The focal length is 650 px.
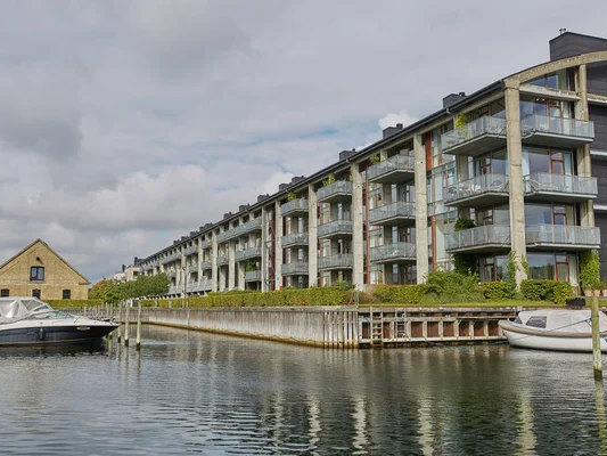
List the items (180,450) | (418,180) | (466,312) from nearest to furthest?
(180,450) → (466,312) → (418,180)

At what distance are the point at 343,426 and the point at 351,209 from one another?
150 feet

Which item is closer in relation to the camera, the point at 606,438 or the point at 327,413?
the point at 606,438

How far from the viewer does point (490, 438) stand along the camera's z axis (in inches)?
459

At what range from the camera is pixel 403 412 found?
14.3 metres

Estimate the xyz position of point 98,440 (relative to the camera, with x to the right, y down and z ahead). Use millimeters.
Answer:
(-3750, 3887, 11869)

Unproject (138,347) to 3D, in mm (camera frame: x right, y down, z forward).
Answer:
(-8293, 5979, 32550)

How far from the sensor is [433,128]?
147ft

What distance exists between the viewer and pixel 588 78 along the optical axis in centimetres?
4182

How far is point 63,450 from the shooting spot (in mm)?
11126

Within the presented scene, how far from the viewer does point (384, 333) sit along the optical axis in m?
31.6

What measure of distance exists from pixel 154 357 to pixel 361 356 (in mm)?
9707

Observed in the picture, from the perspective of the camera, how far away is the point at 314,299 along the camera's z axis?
127 feet

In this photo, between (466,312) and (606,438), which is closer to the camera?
(606,438)

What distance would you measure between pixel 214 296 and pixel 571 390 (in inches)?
1725

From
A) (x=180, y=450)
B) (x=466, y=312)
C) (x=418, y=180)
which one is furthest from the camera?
(x=418, y=180)

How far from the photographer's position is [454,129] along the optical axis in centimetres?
3982

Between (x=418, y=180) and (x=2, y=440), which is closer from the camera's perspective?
(x=2, y=440)

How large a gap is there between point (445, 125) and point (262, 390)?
1193 inches

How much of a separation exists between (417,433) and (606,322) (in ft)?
61.9

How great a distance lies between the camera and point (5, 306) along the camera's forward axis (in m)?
39.2

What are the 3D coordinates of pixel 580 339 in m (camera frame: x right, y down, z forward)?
(11.99, 4.81, 27.76)

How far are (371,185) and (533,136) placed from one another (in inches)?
707
